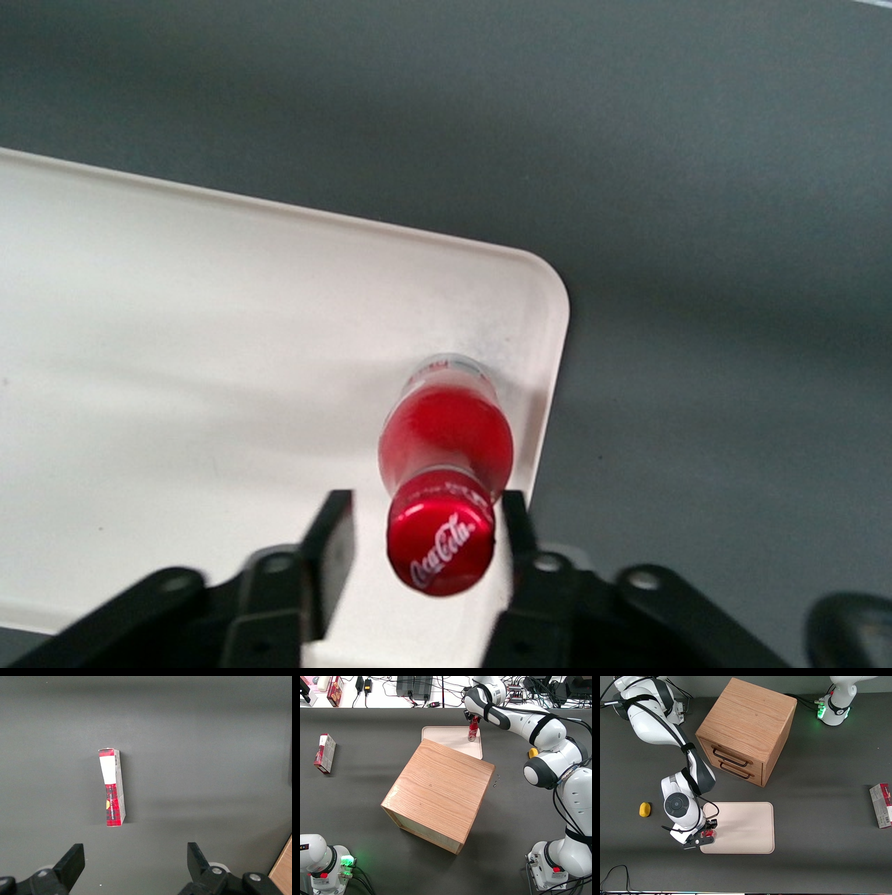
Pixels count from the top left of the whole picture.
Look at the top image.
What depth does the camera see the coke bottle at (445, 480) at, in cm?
around 13.5 cm
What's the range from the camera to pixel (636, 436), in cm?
around 31.9 cm
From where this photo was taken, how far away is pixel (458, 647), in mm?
around 323 mm
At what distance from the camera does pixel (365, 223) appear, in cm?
around 30.3 cm
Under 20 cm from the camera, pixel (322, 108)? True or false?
false
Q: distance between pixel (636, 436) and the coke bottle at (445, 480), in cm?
around 21.6 cm
